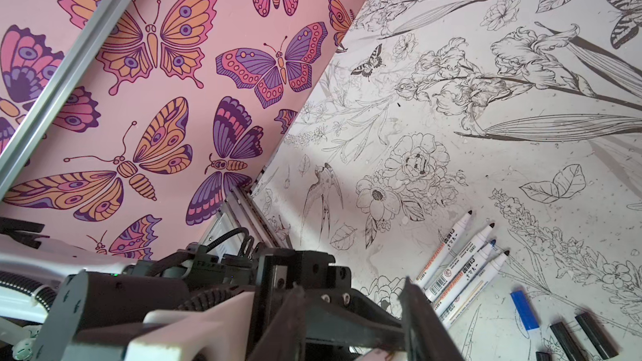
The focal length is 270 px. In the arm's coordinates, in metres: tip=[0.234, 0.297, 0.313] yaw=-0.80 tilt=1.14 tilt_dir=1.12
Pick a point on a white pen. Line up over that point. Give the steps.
White pen: pixel (461, 225)
Spot straight below the gripper: (510, 318)
Error right in the image ≈ -0.028 m
Error up in the image ≈ 0.098 m
Image right, in the arm's axes = (cos(yaw), sin(yaw)) = (cos(-0.80), sin(-0.80)) = (0.697, -0.717)
Image up, in the arm's axes = (-sin(yaw), cos(yaw)) = (0.717, 0.697)
Move = error right · image right + error up · image up = -0.028 · (0.697, -0.717) + 0.098 · (0.717, 0.697) = (0.051, 0.088) m
New position = tip + move = (0.234, 0.297) + (0.051, 0.088) = (0.285, 0.385) m
Length of the move = √(0.051² + 0.088²) = 0.102 m
Lined up to begin with (within 0.02 m)? 0.102 ≥ 0.02, so no
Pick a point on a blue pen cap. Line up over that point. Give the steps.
Blue pen cap: pixel (518, 296)
Spot straight below the gripper: (510, 318)
Error right in the image ≈ 0.015 m
Error up in the image ≈ 0.019 m
Image right, in the arm's axes = (cos(yaw), sin(yaw)) = (cos(-0.80), sin(-0.80)) = (0.697, -0.717)
Image up, in the arm's axes = (-sin(yaw), cos(yaw)) = (0.717, 0.697)
Move = error right · image right + error up · image up = 0.015 · (0.697, -0.717) + 0.019 · (0.717, 0.697) = (0.024, 0.002) m
New position = tip + move = (0.234, 0.297) + (0.024, 0.002) = (0.258, 0.299) m
Length of the move = √(0.024² + 0.002²) = 0.024 m
Lined up to begin with (within 0.02 m)? 0.024 ≥ 0.02, so no
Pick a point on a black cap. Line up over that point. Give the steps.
Black cap: pixel (591, 328)
Spot straight below the gripper: (510, 318)
Error right in the image ≈ 0.069 m
Error up in the image ≈ -0.010 m
Image right, in the arm's axes = (cos(yaw), sin(yaw)) = (cos(-0.80), sin(-0.80)) = (0.697, -0.717)
Image up, in the arm's axes = (-sin(yaw), cos(yaw)) = (0.717, 0.697)
Move = error right · image right + error up · image up = 0.069 · (0.697, -0.717) + (-0.010) · (0.717, 0.697) = (0.041, -0.056) m
New position = tip + move = (0.234, 0.297) + (0.041, -0.056) = (0.275, 0.241) m
Length of the move = √(0.041² + (-0.056)²) = 0.069 m
Lined up to begin with (within 0.02 m)? 0.069 ≥ 0.02, so no
